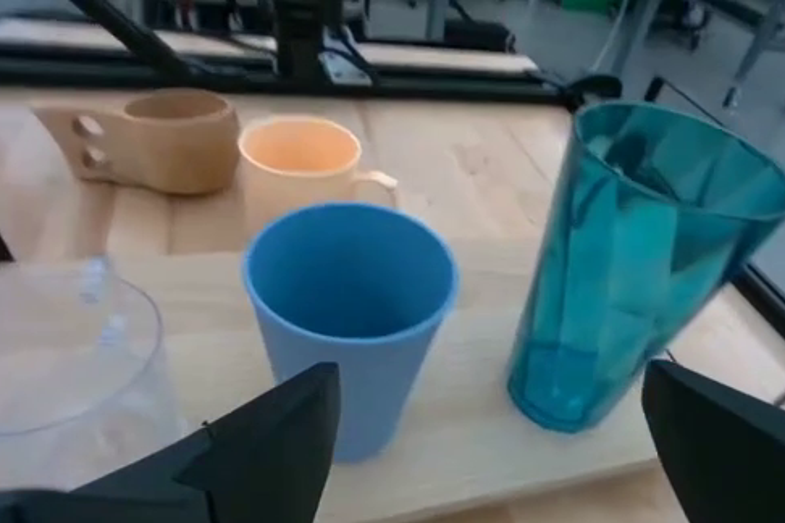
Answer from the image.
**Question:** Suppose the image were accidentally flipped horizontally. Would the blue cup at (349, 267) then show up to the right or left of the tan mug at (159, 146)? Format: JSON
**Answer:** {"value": "left"}

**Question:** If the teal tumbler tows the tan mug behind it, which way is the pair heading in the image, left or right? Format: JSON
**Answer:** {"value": "right"}

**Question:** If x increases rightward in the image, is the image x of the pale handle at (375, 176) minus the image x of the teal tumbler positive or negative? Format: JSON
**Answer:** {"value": "negative"}

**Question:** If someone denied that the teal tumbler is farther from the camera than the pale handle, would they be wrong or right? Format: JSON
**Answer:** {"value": "right"}

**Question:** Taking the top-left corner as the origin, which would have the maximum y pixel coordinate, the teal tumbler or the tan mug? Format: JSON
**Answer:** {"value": "the teal tumbler"}

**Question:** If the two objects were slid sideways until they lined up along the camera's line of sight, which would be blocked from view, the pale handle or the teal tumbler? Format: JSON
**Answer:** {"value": "the pale handle"}

